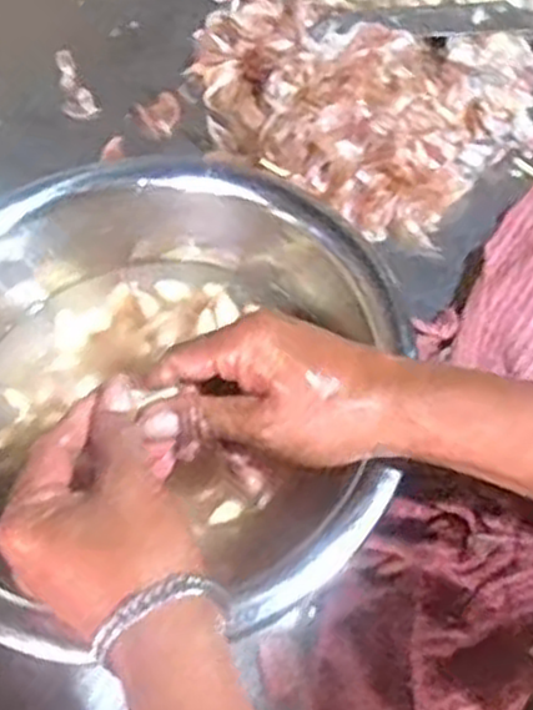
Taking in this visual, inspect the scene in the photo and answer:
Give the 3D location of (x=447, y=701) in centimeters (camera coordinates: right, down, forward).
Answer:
(9.5, 17.9, 50.2)

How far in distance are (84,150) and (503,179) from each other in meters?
0.33

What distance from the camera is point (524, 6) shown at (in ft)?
2.48

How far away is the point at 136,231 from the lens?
0.62m

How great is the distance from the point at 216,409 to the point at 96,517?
77 mm

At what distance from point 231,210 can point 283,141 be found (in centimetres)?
12.1

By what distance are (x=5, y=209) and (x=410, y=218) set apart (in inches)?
11.24

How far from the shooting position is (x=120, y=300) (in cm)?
61.0

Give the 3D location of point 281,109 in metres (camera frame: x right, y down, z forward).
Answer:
(0.011, -0.187, 0.682)

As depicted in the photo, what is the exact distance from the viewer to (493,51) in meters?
0.73

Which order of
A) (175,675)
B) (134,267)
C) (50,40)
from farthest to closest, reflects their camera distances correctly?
(50,40), (134,267), (175,675)

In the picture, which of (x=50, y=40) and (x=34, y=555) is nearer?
(x=34, y=555)

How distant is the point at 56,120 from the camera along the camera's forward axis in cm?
73.5

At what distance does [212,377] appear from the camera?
1.471ft

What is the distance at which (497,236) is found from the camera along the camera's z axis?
658 mm

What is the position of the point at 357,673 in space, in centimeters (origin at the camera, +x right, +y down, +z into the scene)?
(4.9, 16.6, 50.8)

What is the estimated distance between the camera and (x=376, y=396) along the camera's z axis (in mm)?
426

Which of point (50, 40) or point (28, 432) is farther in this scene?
point (50, 40)

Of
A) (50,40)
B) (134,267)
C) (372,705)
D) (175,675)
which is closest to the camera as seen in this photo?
(175,675)

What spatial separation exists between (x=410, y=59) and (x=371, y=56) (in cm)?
3.4

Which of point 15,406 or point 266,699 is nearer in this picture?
point 266,699

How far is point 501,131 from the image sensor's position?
70.7cm

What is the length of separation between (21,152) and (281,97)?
0.689ft
